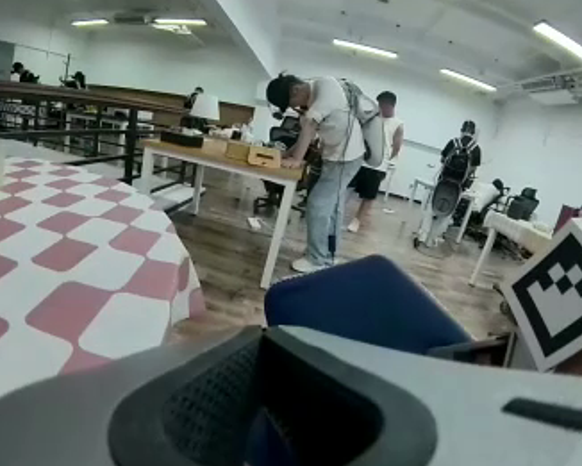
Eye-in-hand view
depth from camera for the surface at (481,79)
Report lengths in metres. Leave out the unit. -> 4.70
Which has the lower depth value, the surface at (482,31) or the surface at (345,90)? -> surface at (345,90)
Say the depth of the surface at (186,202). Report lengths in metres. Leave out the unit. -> 2.66
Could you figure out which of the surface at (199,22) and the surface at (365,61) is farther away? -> surface at (365,61)
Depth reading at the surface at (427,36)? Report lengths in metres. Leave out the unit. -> 4.10
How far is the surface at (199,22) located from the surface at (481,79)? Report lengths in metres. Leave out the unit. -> 6.02
